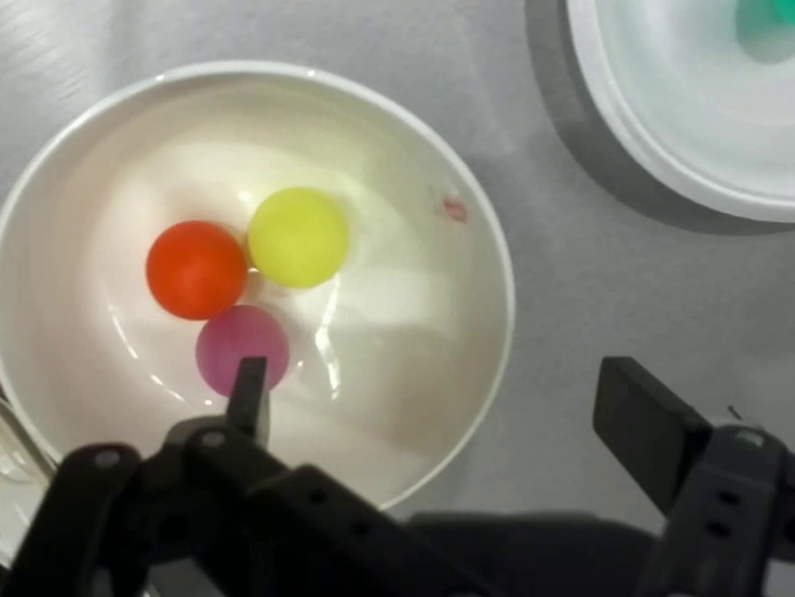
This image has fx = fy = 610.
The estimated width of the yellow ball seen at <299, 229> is 3.8 centimetres.
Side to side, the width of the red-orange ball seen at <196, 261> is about 3.7 centimetres.
